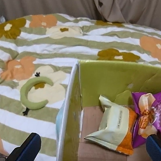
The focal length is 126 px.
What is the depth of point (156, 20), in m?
0.949
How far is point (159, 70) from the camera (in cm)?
23.3
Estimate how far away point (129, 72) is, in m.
0.241
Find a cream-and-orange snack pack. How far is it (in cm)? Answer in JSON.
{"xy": [114, 125], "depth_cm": 21.7}
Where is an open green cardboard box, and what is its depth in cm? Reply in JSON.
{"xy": [72, 117], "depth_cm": 19.5}
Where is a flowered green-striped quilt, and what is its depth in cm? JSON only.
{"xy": [73, 42], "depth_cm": 70.7}
